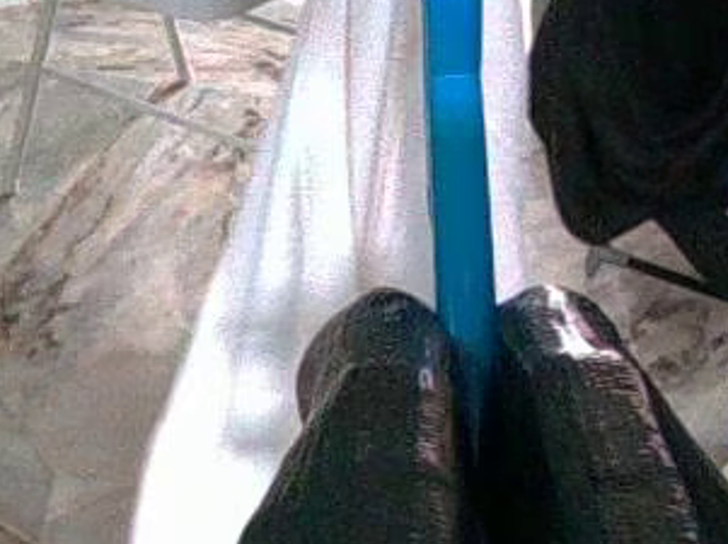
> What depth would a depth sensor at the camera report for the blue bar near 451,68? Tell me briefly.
100 mm or so.
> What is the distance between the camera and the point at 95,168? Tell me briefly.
Close to 1424 mm.
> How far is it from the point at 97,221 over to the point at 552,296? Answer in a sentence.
The distance is about 1296 mm.
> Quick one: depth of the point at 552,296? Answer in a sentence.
Its depth is about 91 mm.
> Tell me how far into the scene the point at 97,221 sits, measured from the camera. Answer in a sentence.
It's 1331 mm away.
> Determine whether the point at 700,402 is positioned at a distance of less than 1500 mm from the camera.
Yes.
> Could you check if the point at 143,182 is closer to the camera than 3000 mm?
Yes.
